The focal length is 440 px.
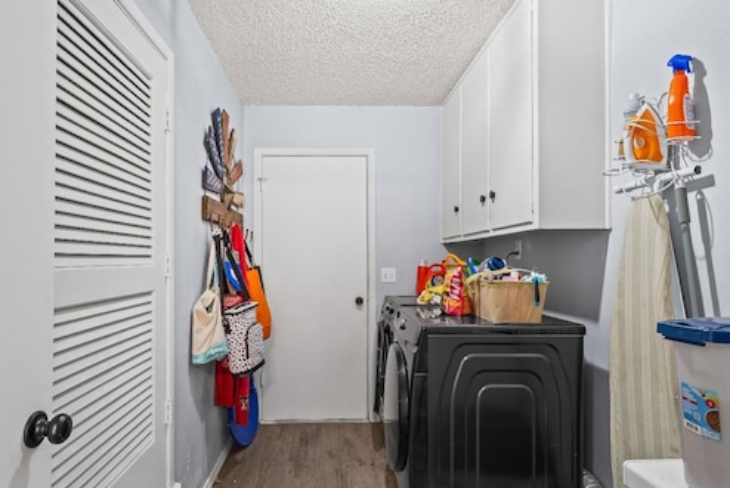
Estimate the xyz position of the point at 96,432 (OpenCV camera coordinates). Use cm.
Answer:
(-73, 52, 116)

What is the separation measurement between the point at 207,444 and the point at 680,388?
213 cm

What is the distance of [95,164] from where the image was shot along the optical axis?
1225 millimetres

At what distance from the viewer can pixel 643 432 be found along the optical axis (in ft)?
4.62

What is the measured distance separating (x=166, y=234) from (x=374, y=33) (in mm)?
1459

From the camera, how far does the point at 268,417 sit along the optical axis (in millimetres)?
3180

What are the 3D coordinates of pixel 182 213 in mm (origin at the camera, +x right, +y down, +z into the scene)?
(-795, -128, 1923)

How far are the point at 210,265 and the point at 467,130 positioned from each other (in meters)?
1.63

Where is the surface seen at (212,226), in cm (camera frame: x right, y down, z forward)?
(-82, -9, 235)

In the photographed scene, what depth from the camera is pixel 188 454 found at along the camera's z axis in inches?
76.0

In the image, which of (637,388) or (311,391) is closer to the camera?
(637,388)

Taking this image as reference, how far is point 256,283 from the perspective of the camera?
9.01 ft

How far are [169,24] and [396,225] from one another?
1.99 m

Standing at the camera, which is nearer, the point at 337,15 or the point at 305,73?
the point at 337,15

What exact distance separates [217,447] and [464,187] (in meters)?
2.09

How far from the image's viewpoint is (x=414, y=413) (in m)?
1.70

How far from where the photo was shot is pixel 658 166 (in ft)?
4.71

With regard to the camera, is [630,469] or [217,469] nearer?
[630,469]

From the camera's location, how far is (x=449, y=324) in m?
1.75

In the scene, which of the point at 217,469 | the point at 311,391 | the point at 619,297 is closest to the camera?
the point at 619,297

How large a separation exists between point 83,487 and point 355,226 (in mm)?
2462

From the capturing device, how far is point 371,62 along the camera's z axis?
2673 millimetres

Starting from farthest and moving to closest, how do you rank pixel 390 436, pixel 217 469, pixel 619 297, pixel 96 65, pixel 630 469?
1. pixel 217 469
2. pixel 390 436
3. pixel 619 297
4. pixel 96 65
5. pixel 630 469
